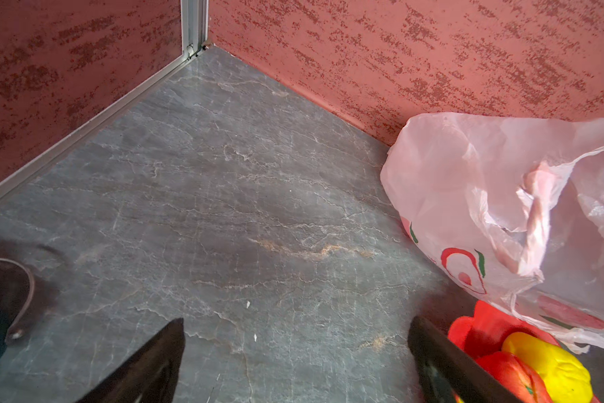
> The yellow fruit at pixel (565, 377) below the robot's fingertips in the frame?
Yes.
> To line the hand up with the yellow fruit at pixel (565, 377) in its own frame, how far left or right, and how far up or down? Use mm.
Shift 289 mm right and 177 mm down.
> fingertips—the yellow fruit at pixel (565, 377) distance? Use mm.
Something like 347 mm.
